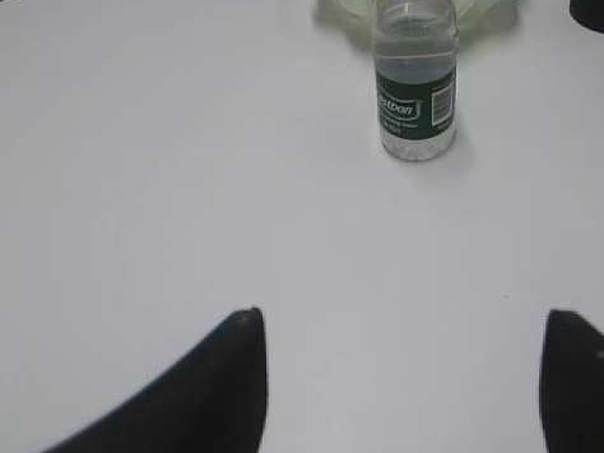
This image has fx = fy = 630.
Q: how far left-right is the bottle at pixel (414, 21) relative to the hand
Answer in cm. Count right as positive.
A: 1.3
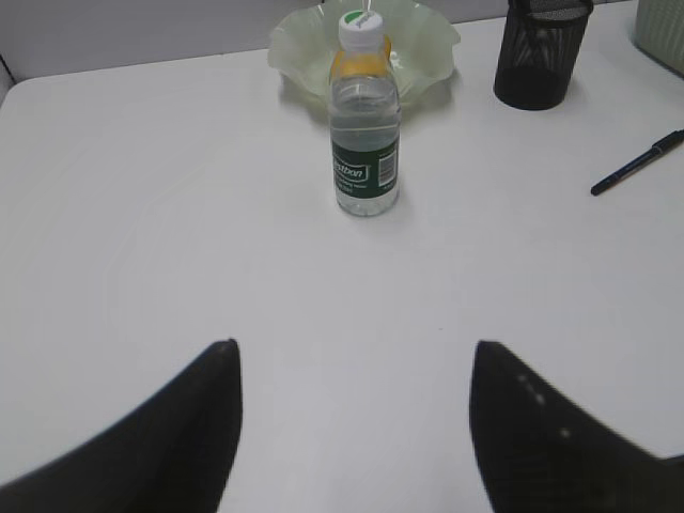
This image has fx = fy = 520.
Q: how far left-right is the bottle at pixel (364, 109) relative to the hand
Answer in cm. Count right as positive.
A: 1.3
